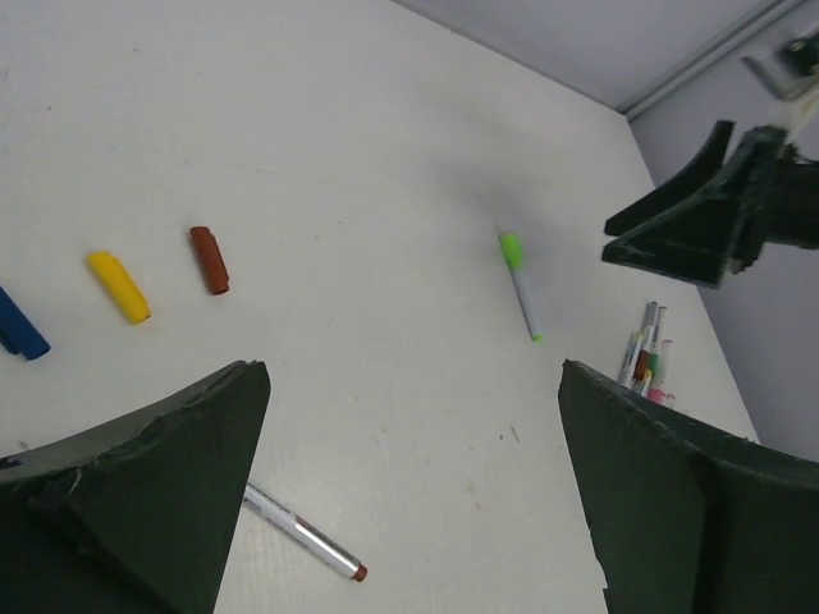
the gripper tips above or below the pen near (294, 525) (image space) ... above
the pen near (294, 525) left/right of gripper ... left
